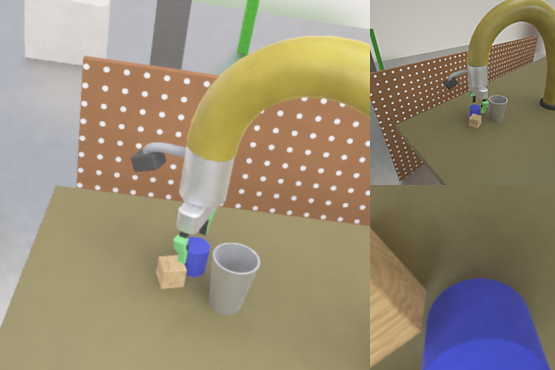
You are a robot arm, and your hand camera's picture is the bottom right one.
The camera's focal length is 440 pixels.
At what distance from the camera does the cylinder at <483, 366> appear? Reply in plain English. Answer: Looks like 13.4 centimeters.
Camera distance of the spot at <427, 240>? Reply in plain English. Answer: About 16.7 centimeters from the camera.
So how far is the spot at <427, 240> from the spot at <509, 265>? Reply in plain English. Answer: approx 3.3 centimeters
checking depth order, the spot at <372, 300> or the spot at <429, 261> nearer the camera? Reply in plain English. Answer: The spot at <372, 300>, by the look of it.
How far is it from the spot at <416, 207> over to the cylinder at <483, 366>? Reply in plain English. Answer: Roughly 6.4 centimeters in a straight line.
What's the distance to the spot at <488, 300> from the camera position? Reply in plain English. Answer: Roughly 15.5 centimeters.
For this image, is the spot at <416, 207> less than 9.7 centimeters away from the camera? Answer: nope
Need depth of the spot at <429, 244> from the camera. Reply in plain English. Answer: Around 16.8 centimeters.
